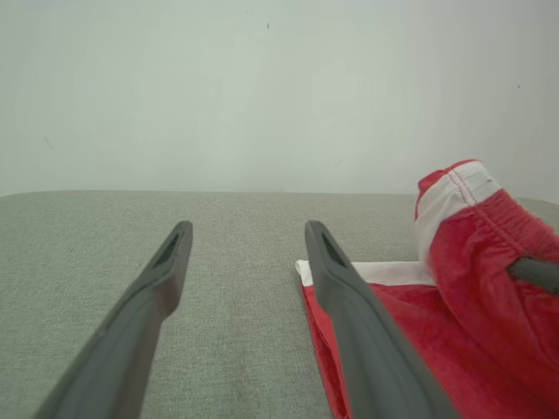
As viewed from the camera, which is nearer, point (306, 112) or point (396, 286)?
point (396, 286)

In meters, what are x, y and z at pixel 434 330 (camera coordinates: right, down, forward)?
(0.113, 0.089, 0.224)

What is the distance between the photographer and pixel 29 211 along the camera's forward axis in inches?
11.96

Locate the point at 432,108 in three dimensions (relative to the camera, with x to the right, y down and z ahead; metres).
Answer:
(0.300, -0.200, 0.589)

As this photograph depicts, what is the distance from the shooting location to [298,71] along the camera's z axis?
1.628 ft

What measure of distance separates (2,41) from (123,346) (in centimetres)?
58.0

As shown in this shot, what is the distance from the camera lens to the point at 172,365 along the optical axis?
6.89 inches

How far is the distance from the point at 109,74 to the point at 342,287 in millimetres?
516

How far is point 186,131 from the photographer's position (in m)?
0.498

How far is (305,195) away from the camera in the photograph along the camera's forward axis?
0.437m

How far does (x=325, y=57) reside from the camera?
496 mm

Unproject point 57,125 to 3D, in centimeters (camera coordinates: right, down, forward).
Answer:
(-38.5, -14.7, 44.0)

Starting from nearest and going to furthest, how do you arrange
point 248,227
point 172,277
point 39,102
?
point 172,277, point 248,227, point 39,102

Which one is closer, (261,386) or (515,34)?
(261,386)

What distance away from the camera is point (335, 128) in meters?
0.562

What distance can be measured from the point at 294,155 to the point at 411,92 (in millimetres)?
250

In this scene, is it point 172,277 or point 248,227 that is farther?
point 248,227

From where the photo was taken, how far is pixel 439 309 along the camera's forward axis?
0.773ft

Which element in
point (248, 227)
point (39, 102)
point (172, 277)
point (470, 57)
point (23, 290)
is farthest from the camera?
point (470, 57)

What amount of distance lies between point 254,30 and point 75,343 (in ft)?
1.583

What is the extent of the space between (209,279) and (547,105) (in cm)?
80.4

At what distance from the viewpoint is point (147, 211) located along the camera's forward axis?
0.327 meters

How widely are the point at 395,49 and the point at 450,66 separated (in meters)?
0.121
